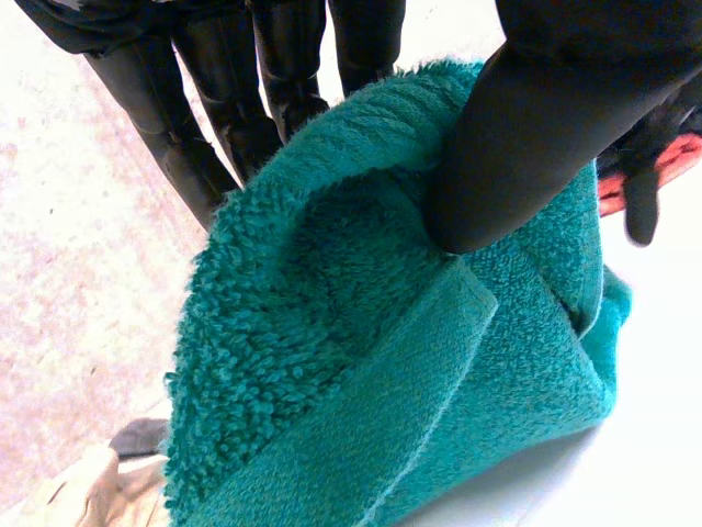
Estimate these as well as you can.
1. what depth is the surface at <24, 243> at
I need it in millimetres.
Approximately 561mm.
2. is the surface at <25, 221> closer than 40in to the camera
Yes.
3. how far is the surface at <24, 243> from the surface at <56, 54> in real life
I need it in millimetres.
Approximately 253mm.
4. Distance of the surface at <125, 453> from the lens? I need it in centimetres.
Approximately 45.9cm.
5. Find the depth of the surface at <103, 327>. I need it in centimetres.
Approximately 61.8cm.
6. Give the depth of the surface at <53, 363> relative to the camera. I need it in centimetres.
Approximately 58.7cm.
